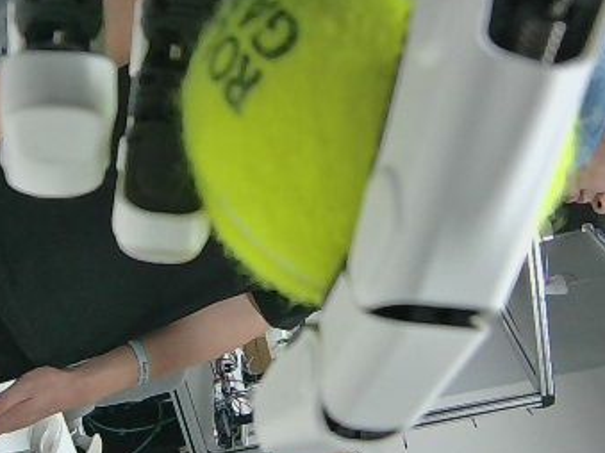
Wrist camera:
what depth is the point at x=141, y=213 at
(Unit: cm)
16.0 cm
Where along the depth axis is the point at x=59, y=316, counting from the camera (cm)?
101.3 cm
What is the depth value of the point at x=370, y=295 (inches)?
3.7 in
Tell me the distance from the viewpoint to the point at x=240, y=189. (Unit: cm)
10.8 cm
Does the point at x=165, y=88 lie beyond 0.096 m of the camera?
Yes
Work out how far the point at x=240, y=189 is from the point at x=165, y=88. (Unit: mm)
46 mm
